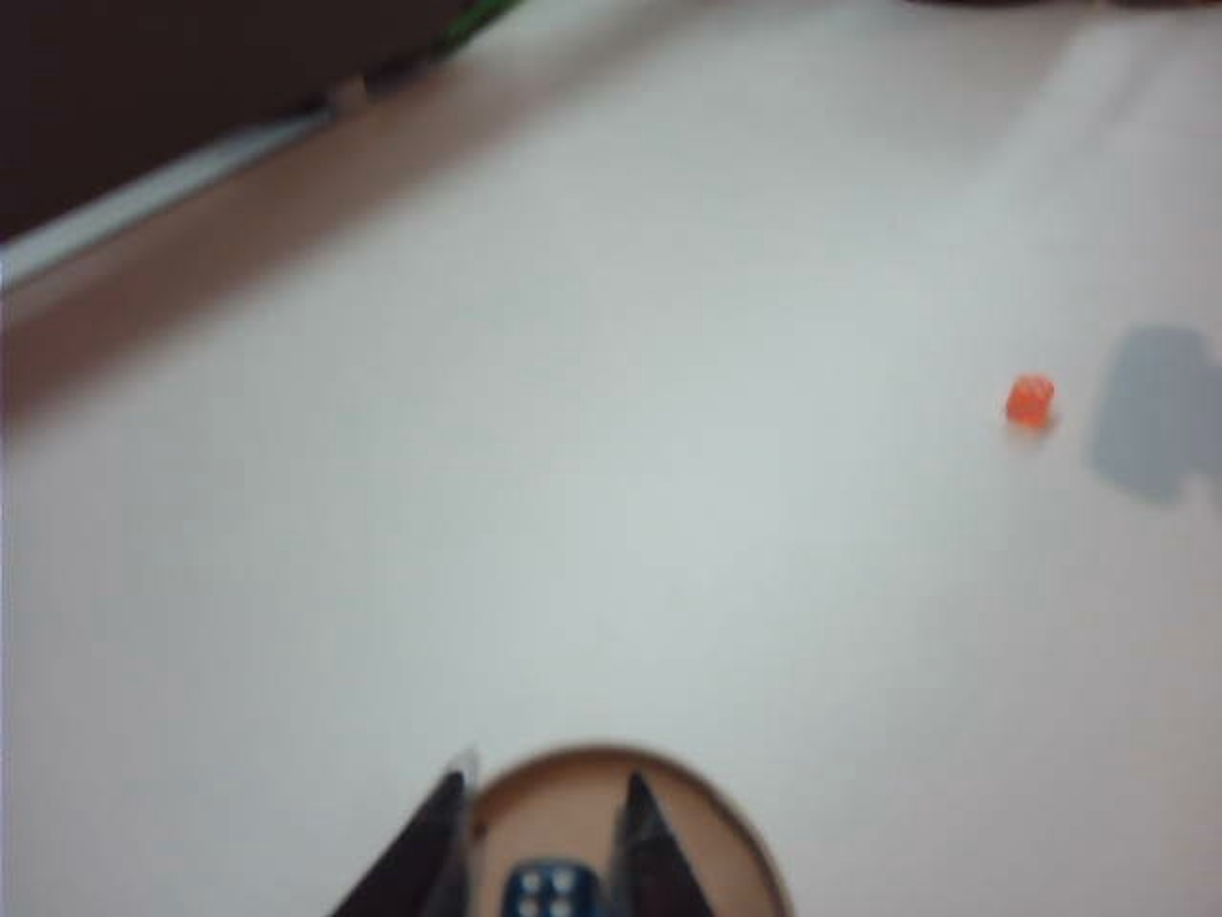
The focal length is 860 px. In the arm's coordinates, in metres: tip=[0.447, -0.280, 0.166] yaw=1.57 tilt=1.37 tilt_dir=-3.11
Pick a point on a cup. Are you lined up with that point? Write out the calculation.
Cup: at (716, 818)
Spot straight below the gripper: (579, 885)
Offset right in the image ≈ 0.017 m
Offset up in the image ≈ 0.011 m
Image right, in the arm's axes = (cos(yaw), sin(yaw)) = (cos(1.57), sin(1.57)) = (0.001, 1.000)
Image up, in the arm's axes = (-sin(yaw), cos(yaw)) = (-1.000, 0.001)
Move = offset right · image right + offset up · image up = 0.017 · (0.001, 1.000) + 0.011 · (-1.000, 0.001) = (-0.011, 0.017) m
Target = tip + move = (0.447, -0.280) + (-0.011, 0.017) = (0.436, -0.263) m
Length of the move = √((-0.011)² + 0.017²) = 0.02025 m
Lined up (within 0.02 m)? 0.02025 ≥ 0.02, so no
